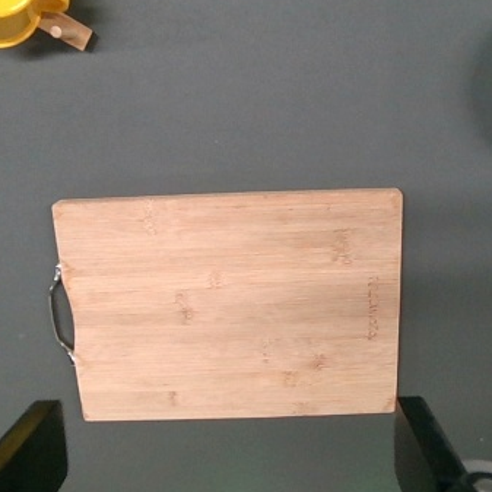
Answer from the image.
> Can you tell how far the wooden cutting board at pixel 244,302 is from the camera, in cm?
56.1 centimetres
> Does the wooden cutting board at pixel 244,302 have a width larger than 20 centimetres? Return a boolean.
True
